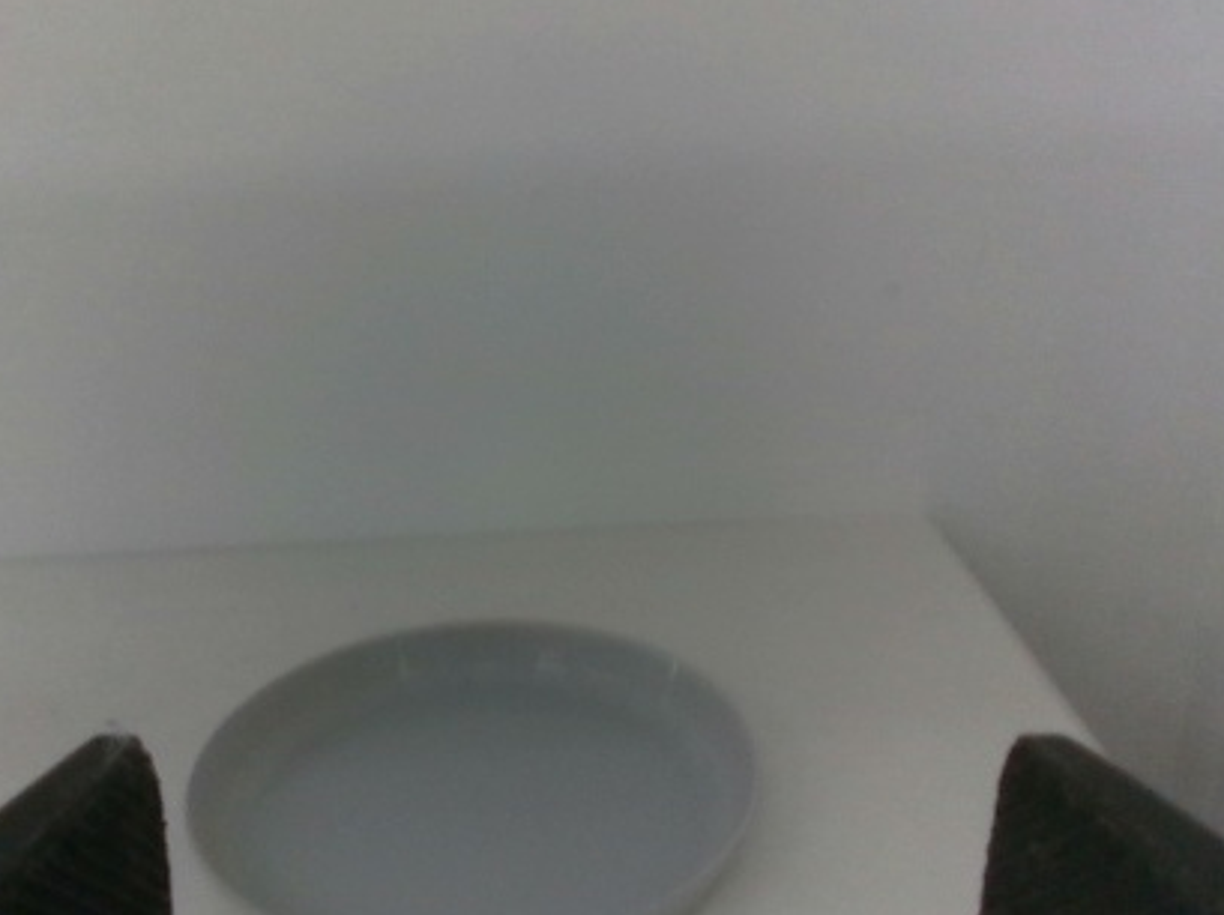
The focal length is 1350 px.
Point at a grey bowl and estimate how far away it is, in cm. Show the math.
Position in the image: (468, 793)
Endpoints: (187, 801), (752, 801)
Span in pixels = 752 − 187 = 565 px
Actual span ≈ 18.4 cm
Distance from the camera = focal length × actual span / span in pixels = 1350 × 18.4 / 565 = 44.0 cm
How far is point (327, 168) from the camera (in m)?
0.604
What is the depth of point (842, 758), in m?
0.491
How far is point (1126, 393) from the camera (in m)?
0.651
